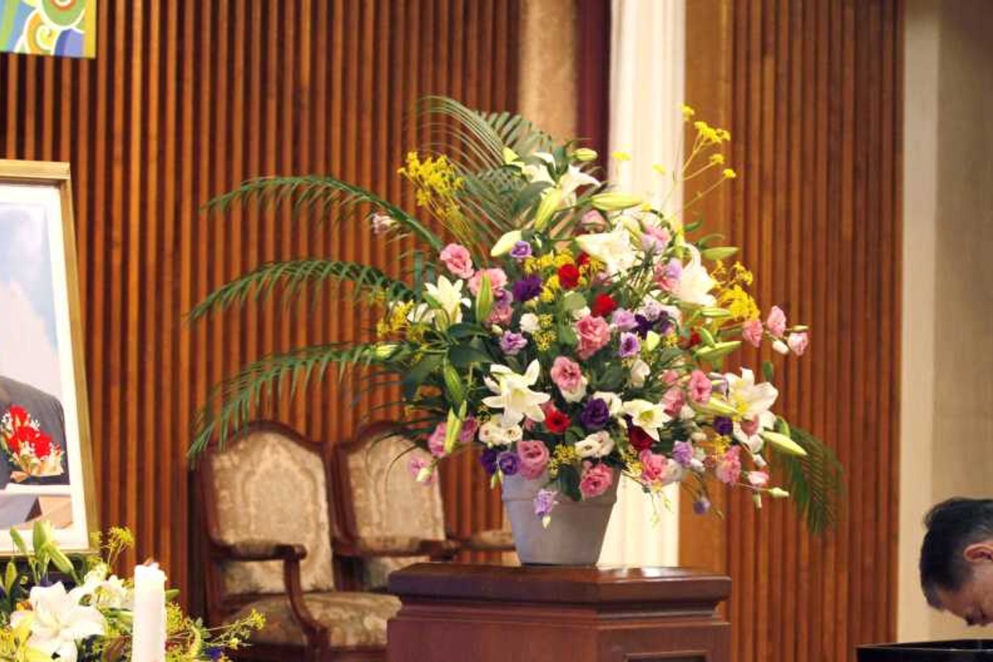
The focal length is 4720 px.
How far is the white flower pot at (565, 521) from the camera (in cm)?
992.6
